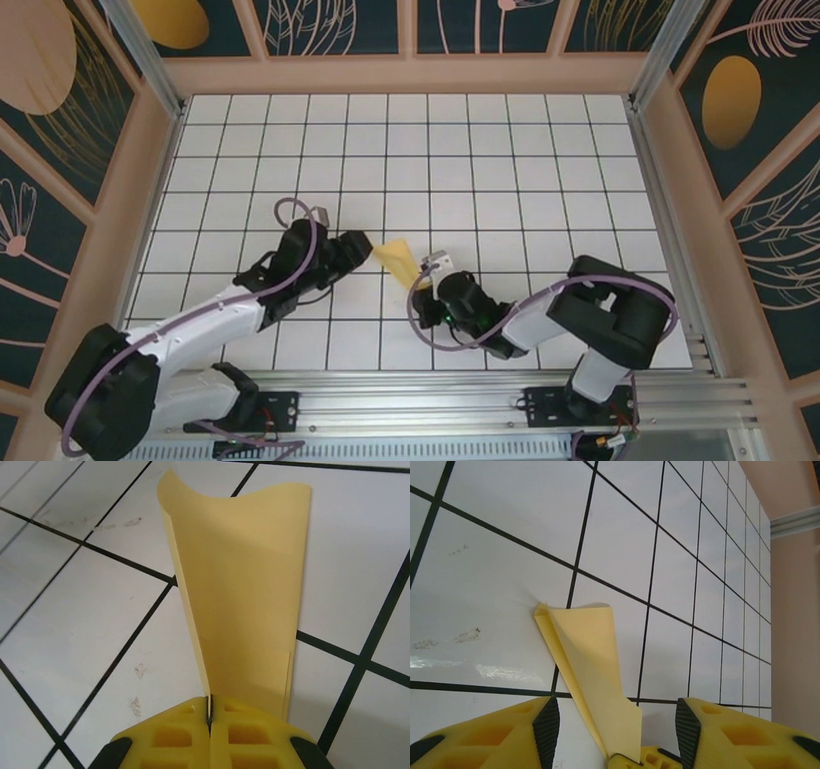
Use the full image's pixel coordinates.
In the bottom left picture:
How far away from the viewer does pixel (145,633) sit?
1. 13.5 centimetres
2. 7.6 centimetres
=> 1
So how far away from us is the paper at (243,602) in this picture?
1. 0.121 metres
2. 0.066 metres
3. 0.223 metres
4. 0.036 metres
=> 1
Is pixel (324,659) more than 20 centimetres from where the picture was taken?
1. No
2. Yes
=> 1
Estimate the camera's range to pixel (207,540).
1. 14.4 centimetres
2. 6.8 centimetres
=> 1
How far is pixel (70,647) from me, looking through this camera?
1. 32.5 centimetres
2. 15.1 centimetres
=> 2
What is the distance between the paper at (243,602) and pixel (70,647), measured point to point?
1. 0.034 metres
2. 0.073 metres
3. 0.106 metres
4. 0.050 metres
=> 3
